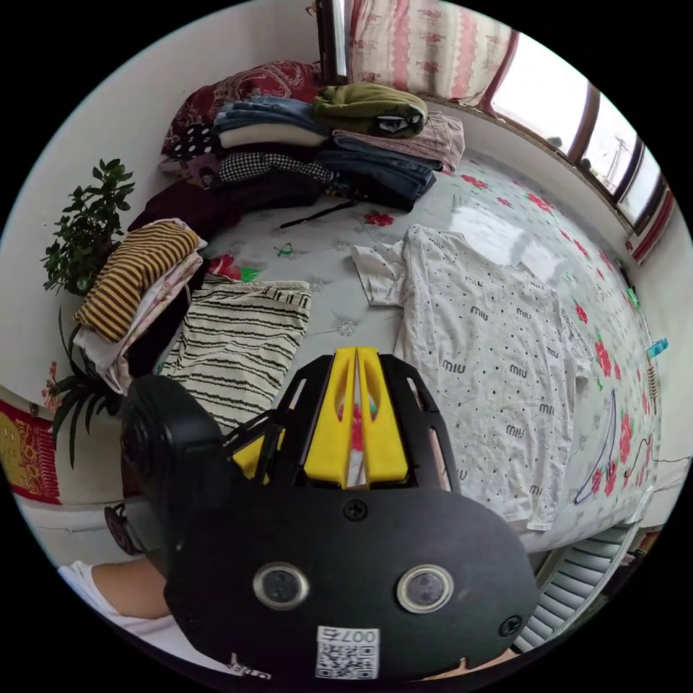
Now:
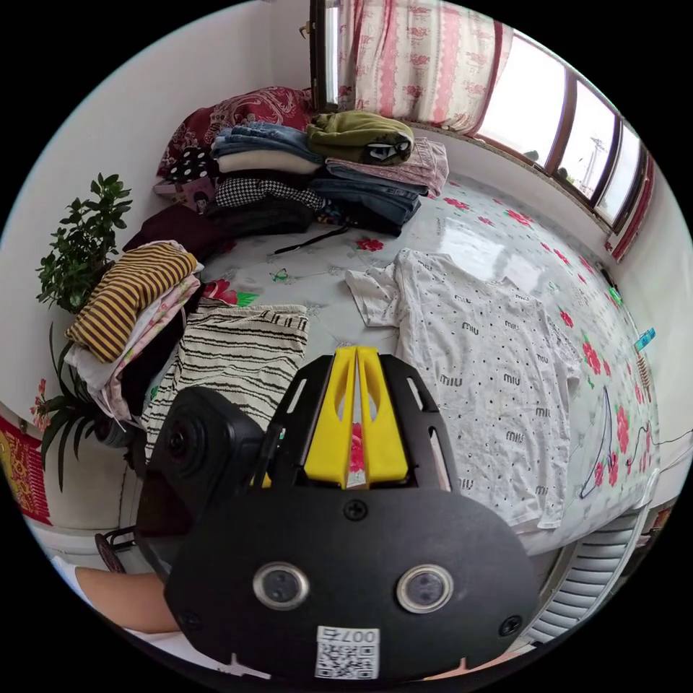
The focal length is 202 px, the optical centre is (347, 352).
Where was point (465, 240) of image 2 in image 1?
[481, 219]
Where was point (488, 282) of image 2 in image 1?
[502, 266]
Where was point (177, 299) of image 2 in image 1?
[181, 277]
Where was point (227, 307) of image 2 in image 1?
[230, 283]
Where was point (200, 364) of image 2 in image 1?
[203, 340]
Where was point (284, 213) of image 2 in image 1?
[291, 186]
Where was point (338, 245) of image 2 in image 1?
[345, 218]
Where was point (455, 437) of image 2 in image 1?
[453, 426]
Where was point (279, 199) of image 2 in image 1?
[284, 172]
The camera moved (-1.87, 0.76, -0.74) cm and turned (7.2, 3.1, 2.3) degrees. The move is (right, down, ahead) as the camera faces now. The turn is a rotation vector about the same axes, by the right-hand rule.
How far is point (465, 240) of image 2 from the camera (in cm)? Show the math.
Same point in image 1: (481, 219)
Lens distortion: too large to triangulate
Estimated depth ≈ 61.4 cm
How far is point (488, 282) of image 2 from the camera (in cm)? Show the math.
Same point in image 1: (502, 266)
Lens distortion: too large to triangulate
Estimated depth ≈ 49.0 cm
